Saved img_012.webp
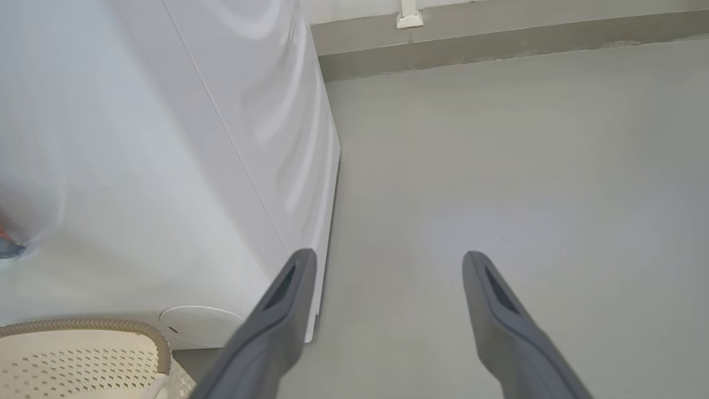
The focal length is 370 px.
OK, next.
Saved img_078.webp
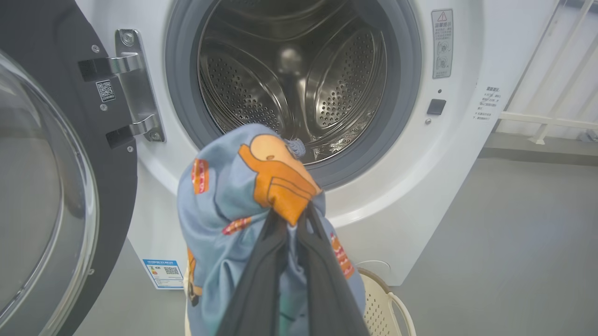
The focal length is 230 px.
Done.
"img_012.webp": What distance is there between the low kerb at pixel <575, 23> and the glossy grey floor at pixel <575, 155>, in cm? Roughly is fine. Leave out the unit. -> 35
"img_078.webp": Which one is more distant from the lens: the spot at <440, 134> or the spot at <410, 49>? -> spot at <440, 134>
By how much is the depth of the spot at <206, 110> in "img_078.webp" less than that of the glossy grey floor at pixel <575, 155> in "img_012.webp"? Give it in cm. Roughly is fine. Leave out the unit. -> 18
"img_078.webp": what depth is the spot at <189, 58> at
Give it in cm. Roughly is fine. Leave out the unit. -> 28
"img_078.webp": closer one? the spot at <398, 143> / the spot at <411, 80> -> spot at <411, 80>
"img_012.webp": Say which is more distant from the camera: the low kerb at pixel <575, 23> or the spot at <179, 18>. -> low kerb at pixel <575, 23>
